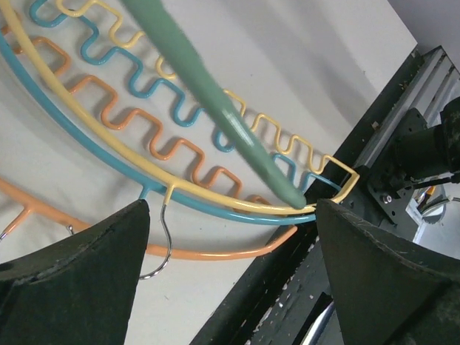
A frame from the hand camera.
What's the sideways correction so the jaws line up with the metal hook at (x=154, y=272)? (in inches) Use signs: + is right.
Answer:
-2.5
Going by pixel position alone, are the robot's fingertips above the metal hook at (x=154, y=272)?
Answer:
yes
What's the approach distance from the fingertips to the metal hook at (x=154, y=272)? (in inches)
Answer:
0.7
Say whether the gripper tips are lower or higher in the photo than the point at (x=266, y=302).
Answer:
higher
